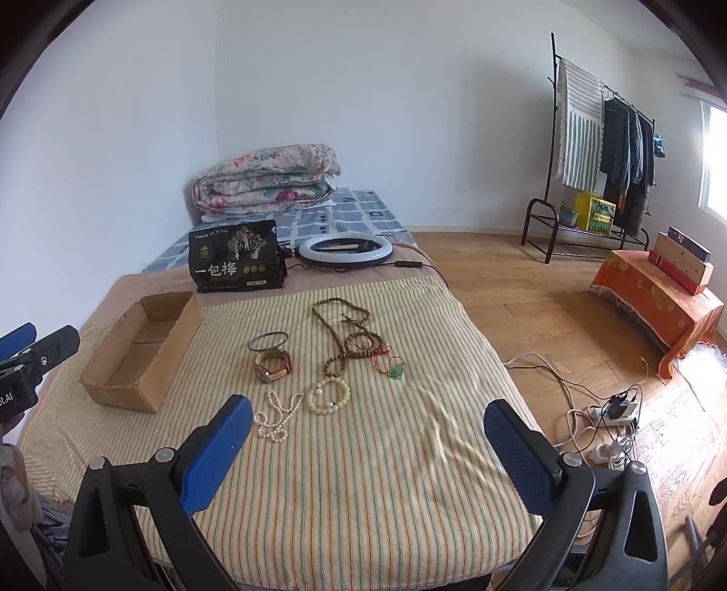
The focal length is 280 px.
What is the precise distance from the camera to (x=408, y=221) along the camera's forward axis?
1868 mm

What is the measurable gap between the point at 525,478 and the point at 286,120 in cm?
189.0

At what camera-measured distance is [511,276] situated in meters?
1.367

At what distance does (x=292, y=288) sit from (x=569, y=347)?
1026 mm

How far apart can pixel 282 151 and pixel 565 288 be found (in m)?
1.641

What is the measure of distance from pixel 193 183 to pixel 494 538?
1542mm

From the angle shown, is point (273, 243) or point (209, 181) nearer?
point (273, 243)

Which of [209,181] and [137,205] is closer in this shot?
[137,205]

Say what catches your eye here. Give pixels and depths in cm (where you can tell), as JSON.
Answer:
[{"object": "pearl strand", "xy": [276, 416]}, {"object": "clothes rack", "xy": [554, 113]}, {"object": "dark bangle", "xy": [267, 340]}, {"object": "brown-strap watch", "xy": [271, 366], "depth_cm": 40.7}, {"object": "white bead bracelet", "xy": [329, 397]}, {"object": "orange-covered stand", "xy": [654, 296]}]

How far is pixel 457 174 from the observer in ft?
5.560

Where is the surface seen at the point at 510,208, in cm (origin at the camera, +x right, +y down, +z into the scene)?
(111.9, -83.4, 185.4)

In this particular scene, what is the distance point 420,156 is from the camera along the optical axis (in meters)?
1.607

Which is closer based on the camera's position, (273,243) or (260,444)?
(260,444)

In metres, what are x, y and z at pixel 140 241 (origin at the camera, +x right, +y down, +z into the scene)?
(-0.850, -0.280, 0.773)

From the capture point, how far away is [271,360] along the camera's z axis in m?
0.417

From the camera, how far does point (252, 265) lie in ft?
1.902

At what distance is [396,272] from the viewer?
0.658 meters

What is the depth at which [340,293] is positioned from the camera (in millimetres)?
574
